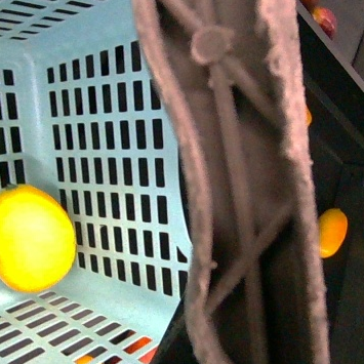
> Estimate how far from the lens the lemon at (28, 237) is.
about 28.6 centimetres
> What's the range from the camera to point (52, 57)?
about 31.0 centimetres
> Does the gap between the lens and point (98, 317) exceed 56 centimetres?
no
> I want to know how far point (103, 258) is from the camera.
about 32.1 centimetres
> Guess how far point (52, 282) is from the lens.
about 30.7 centimetres
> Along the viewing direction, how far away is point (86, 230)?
about 32.5 centimetres
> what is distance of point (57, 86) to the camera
about 31.5 centimetres
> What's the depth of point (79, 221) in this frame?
about 32.8 centimetres
